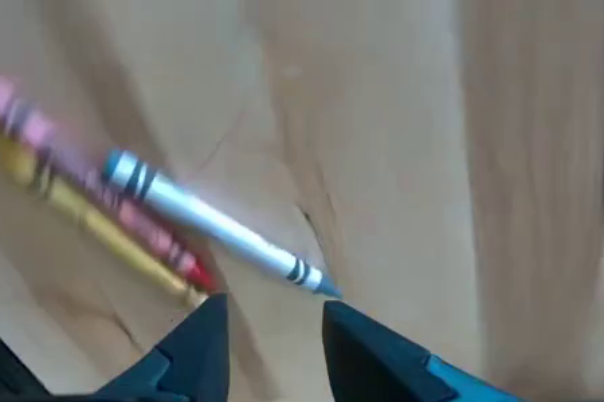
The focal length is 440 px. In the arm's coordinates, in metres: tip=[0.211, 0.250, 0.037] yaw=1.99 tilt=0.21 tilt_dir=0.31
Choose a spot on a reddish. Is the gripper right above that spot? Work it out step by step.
Reddish: at (97, 189)
Where the gripper would land: (280, 223)
Offset right in the picture ≈ -0.058 m
Offset up in the picture ≈ 0.014 m
Picture right, in the arm's axes = (cos(yaw), sin(yaw)) = (cos(1.99), sin(1.99)) = (-0.407, 0.913)
Picture up, in the arm's axes = (-sin(yaw), cos(yaw)) = (-0.913, -0.407)
Move = offset right × picture right + offset up × picture up = -0.058 × (-0.407, 0.913) + 0.014 × (-0.913, -0.407) = (0.011, -0.059) m
Target = tip + move = (0.211, 0.250) + (0.011, -0.059) = (0.222, 0.191) m
Length of the move = √(0.011² + (-0.059)²) = 0.060 m
Lined up (within 0.02 m)? 0.060 ≥ 0.02, so no
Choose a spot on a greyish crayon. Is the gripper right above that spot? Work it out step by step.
Greyish crayon: at (212, 232)
Where the gripper would land: (280, 223)
Offset right in the picture ≈ -0.023 m
Offset up in the picture ≈ -0.002 m
Picture right, in the arm's axes = (cos(yaw), sin(yaw)) = (cos(1.99), sin(1.99)) = (-0.407, 0.913)
Picture up, in the arm's axes = (-sin(yaw), cos(yaw)) = (-0.913, -0.407)
Move = offset right × picture right + offset up × picture up = -0.023 × (-0.407, 0.913) + (-0.002) × (-0.913, -0.407) = (0.011, -0.020) m
Target = tip + move = (0.211, 0.250) + (0.011, -0.020) = (0.222, 0.230) m
Length of the move = √(0.011² + (-0.020)²) = 0.023 m
Lined up (within 0.02 m)? 0.023 ≥ 0.02, so no
